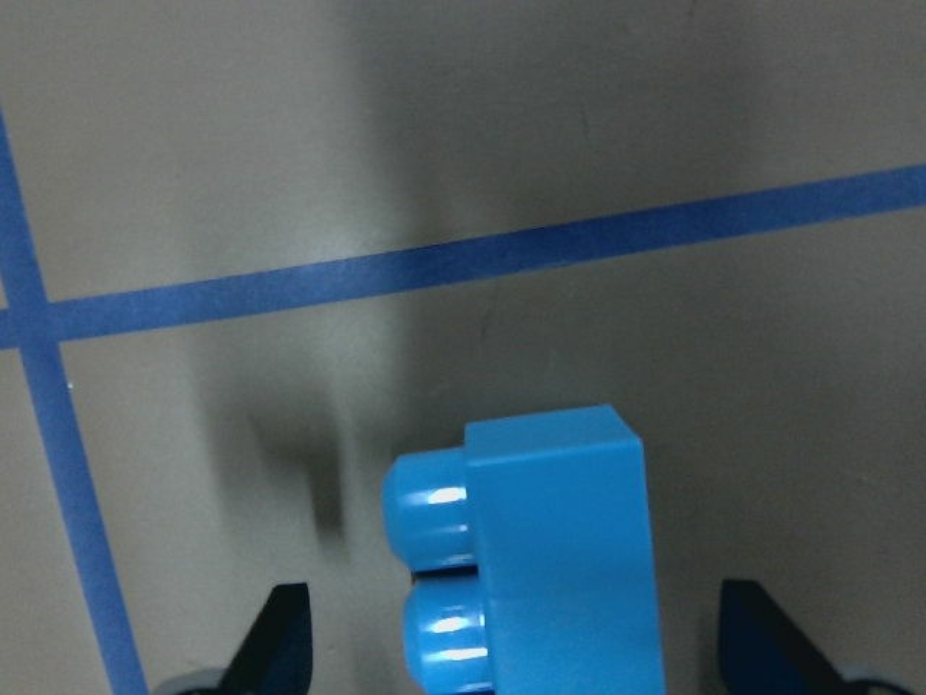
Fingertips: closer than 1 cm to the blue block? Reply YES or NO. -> NO
